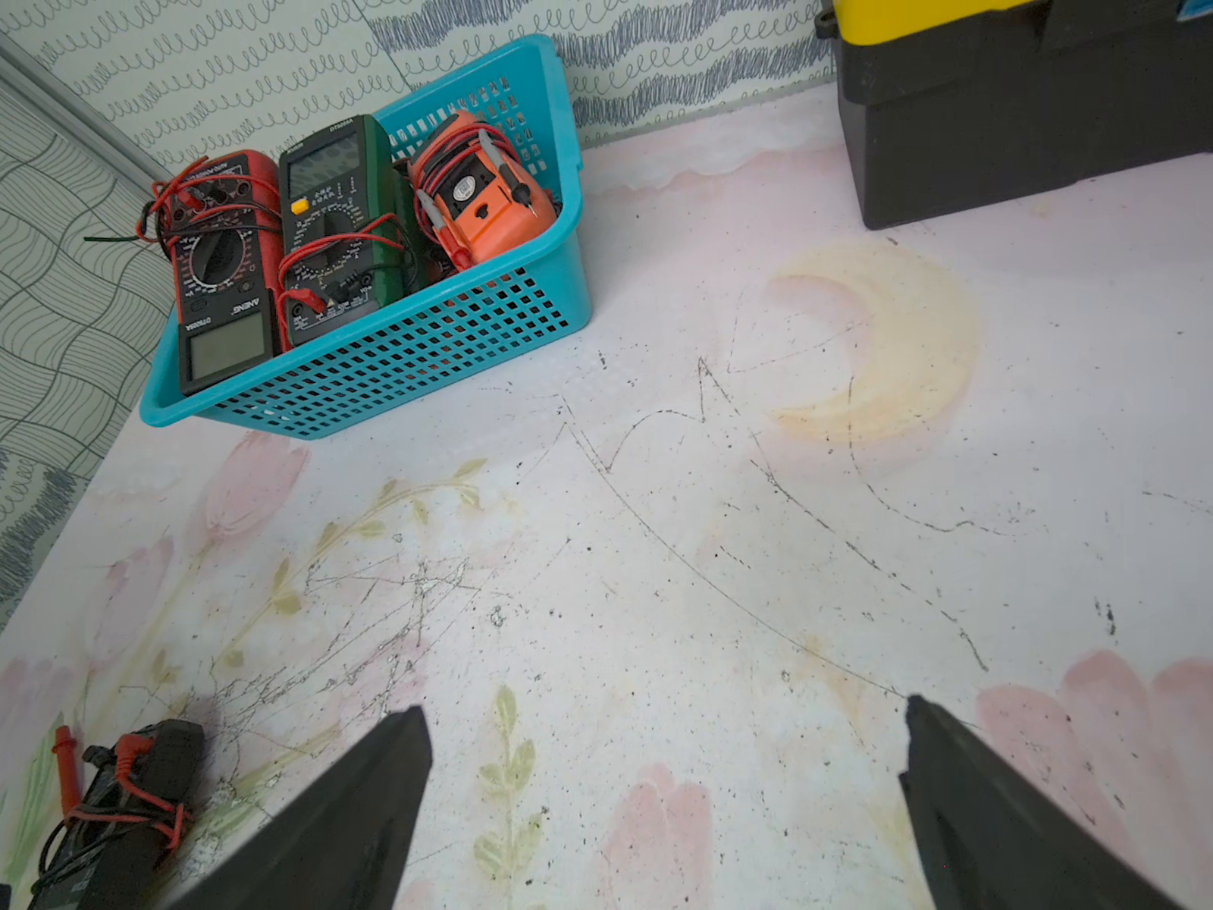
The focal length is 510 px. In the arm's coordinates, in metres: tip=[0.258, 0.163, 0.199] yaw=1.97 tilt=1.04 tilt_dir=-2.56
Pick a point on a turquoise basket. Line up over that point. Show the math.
Turquoise basket: at (407, 354)
Going straight down, the gripper lands at: (773, 765)
Gap right in the image ~ -0.231 m
Gap up in the image ~ 0.242 m
Image right, in the arm's axes = (cos(yaw), sin(yaw)) = (cos(1.97), sin(1.97)) = (-0.389, 0.921)
Image up, in the arm's axes = (-sin(yaw), cos(yaw)) = (-0.921, -0.389)
Move = gap right * image right + gap up * image up = -0.231 * (-0.389, 0.921) + 0.242 * (-0.921, -0.389) = (-0.133, -0.307) m
Goal = tip + move = (0.258, 0.163) + (-0.133, -0.307) = (0.125, -0.144) m
Distance to move = sqrt((-0.133)**2 + (-0.307)**2) = 0.335 m
Lined up already (within 0.02 m)? 0.335 >= 0.02, so no
